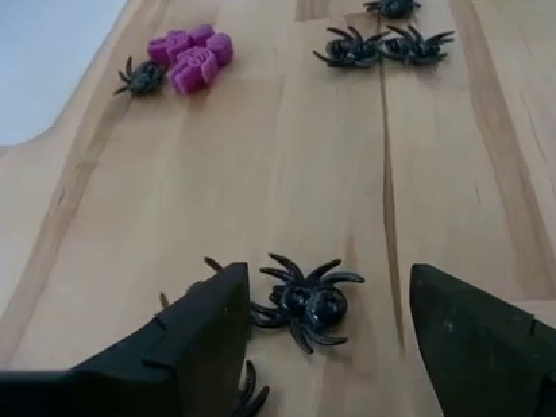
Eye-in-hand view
How far would my fingertips travel in a straight line to get to the small black spider at pixel (308, 302)? (Unit: m) 0.018 m
Is the purple trinket at pixel (193, 58) sitting left or right of the fingertips? left
Report the distance the purple trinket at pixel (193, 58) lies ahead of the fingertips along the gripper's heading. (Unit: m) 0.114 m
by how far is the purple trinket at pixel (193, 58) above or below the gripper axis in the wrist cam image
(Unit: m) 0.051 m up
